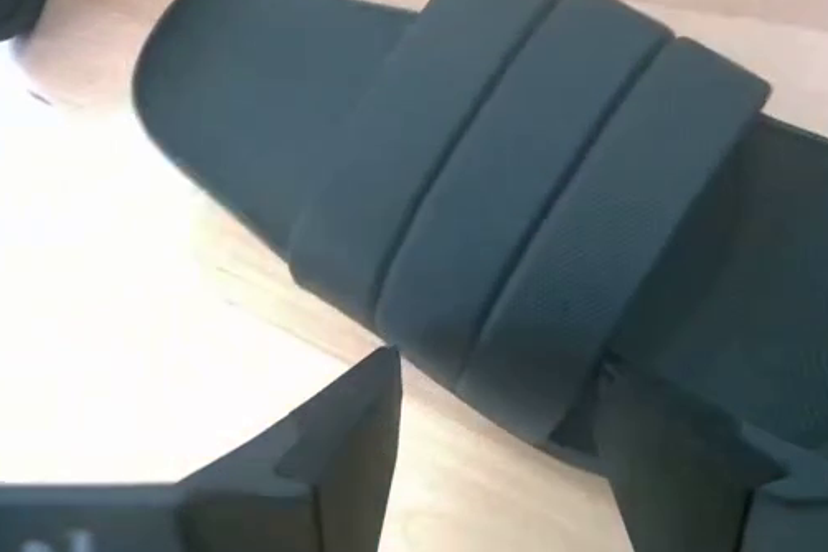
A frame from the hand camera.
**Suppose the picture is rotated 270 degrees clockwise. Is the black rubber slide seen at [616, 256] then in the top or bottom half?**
top

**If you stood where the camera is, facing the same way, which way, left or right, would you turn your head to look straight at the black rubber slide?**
right

